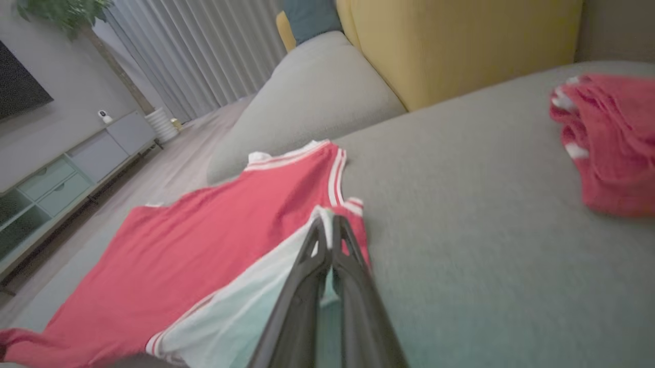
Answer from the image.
[request] Quick one: depth of the grey cushion at (x=317, y=97) in cm?
[reply] 68.5 centimeters
[request] farther from camera: point (x=378, y=265) than point (x=369, y=23)? Return a boolean.
[reply] False
[request] Is the garment at (x=204, y=240) nearer to the point the photo was taken from than the yellow cushion at (x=450, y=46)? Return a boolean.
[reply] True
[request] In this image, is point (x=137, y=76) over 500 centimeters away from the camera? Return a boolean.
[reply] False
[request] What's farther from the viewpoint: point (x=299, y=133) or point (x=193, y=35)?
[reply] Point (x=193, y=35)
[request] Report the point-to-point distance between the grey cushion at (x=317, y=97) and the garment at (x=204, y=240). In cm, please.
[reply] 52.0 centimeters
